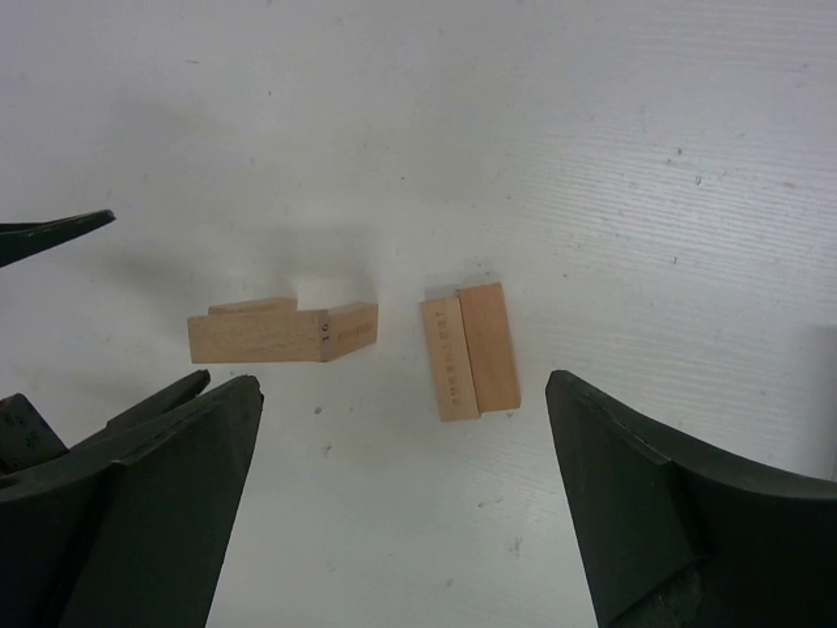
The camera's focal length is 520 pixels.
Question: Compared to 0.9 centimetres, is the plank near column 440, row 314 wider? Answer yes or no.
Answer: yes

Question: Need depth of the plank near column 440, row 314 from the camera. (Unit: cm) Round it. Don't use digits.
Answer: thirty-one centimetres

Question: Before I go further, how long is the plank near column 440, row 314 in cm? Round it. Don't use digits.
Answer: seven centimetres

